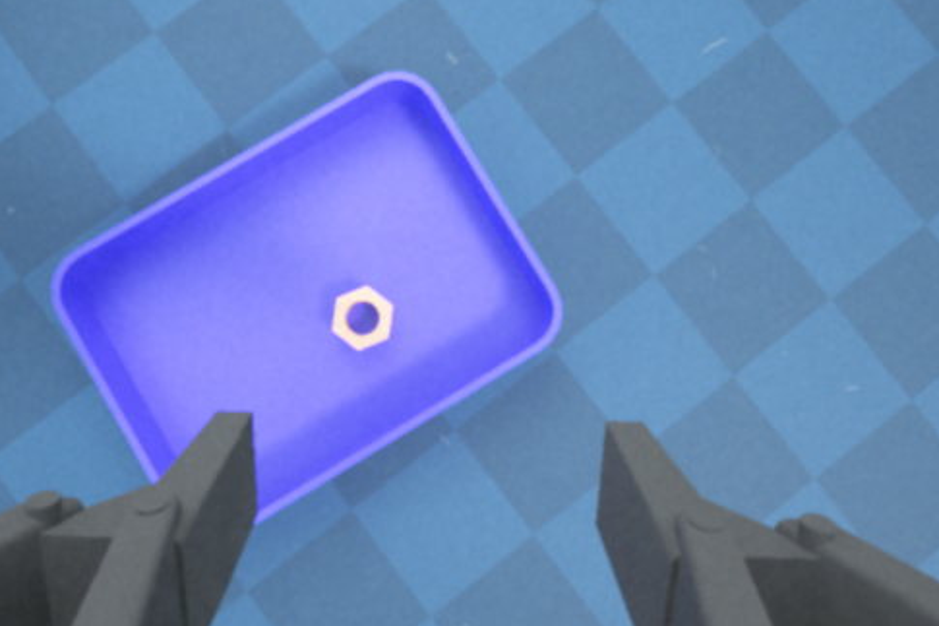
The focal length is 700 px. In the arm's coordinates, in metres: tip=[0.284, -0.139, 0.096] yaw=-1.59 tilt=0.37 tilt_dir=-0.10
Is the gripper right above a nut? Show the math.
Nut: pixel (343, 313)
Where the gripper would land: (420, 417)
Gap right in the picture ≈ -0.028 m
Gap up in the picture ≈ 0.034 m
Picture right, in the arm's axes = (cos(yaw), sin(yaw)) = (cos(-1.59), sin(-1.59)) = (-0.019, -1.000)
Picture up, in the arm's axes = (-sin(yaw), cos(yaw)) = (1.000, -0.019)
Move = gap right × picture right + gap up × picture up = -0.028 × (-0.019, -1.000) + 0.034 × (1.000, -0.019) = (0.035, 0.027) m
Goal = tip + move = (0.284, -0.139) + (0.035, 0.027) = (0.319, -0.112) m
Length of the move = √(0.035² + 0.027²) = 0.044 m
Lined up (within 0.02 m)? 0.044 ≥ 0.02, so no
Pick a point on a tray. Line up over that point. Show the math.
Tray: pixel (279, 274)
Where the gripper would land: (420, 417)
Gap right in the picture ≈ -0.052 m
Gap up in the picture ≈ 0.048 m
Picture right, in the arm's axes = (cos(yaw), sin(yaw)) = (cos(-1.59), sin(-1.59)) = (-0.019, -1.000)
Picture up, in the arm's axes = (-sin(yaw), cos(yaw)) = (1.000, -0.019)
Move = gap right × picture right + gap up × picture up = -0.052 × (-0.019, -1.000) + 0.048 × (1.000, -0.019) = (0.049, 0.051) m
Goal = tip + move = (0.284, -0.139) + (0.049, 0.051) = (0.333, -0.088) m
Length of the move = √(0.049² + 0.051²) = 0.071 m
Lined up already (within 0.02 m)? 0.071 ≥ 0.02, so no
